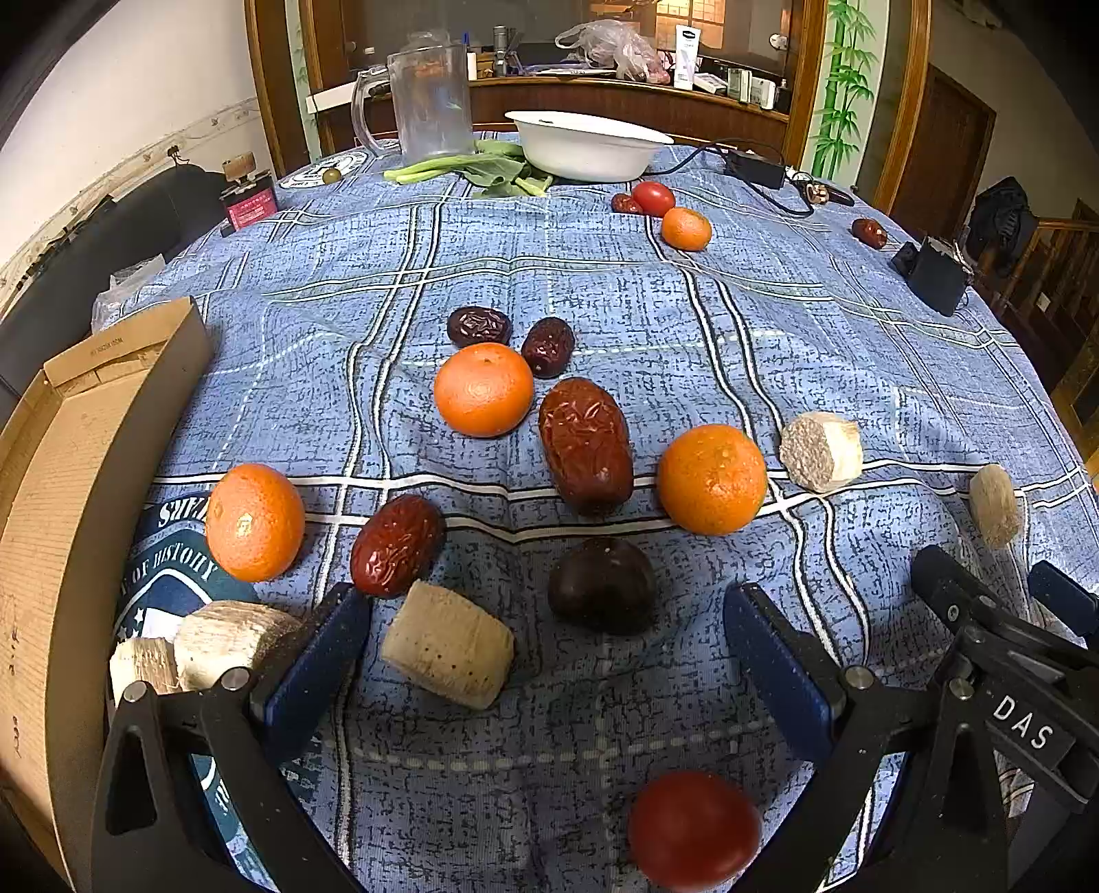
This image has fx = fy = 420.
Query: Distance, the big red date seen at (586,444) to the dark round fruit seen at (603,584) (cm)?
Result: 4 centimeters
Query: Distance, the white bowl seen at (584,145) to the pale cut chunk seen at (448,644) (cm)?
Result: 35 centimeters
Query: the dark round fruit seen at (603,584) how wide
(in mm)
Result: 27 millimeters
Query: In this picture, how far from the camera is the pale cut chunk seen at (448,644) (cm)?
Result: 8 centimeters
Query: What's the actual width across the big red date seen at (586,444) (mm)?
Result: 25 millimeters
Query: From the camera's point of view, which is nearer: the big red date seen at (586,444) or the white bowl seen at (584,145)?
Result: the big red date
